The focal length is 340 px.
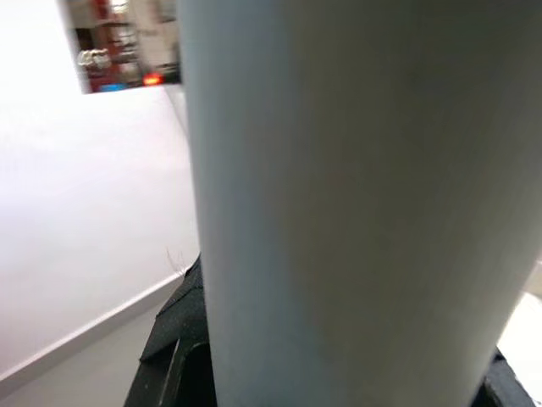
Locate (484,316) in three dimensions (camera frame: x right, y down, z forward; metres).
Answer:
(0.035, 0.019, 0.055)

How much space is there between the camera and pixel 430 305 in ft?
0.170

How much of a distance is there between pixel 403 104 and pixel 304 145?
0.013 metres

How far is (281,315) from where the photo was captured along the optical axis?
0.056 metres

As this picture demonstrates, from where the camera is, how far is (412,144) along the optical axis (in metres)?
0.044

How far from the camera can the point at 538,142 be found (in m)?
0.046

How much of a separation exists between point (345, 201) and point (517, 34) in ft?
0.095

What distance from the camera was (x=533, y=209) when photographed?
0.163 ft

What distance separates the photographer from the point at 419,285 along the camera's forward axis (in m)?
0.051

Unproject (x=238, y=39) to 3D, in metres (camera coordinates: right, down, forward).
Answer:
(-0.004, -0.021, 0.046)

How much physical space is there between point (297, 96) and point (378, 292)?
31 mm

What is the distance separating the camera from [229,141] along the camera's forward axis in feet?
0.166

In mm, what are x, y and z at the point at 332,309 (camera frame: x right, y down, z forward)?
(9, 17, 53)

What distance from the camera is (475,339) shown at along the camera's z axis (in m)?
0.057

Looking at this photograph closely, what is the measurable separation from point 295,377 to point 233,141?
4.2cm

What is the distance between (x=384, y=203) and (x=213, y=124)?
27 millimetres

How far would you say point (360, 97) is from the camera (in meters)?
0.043
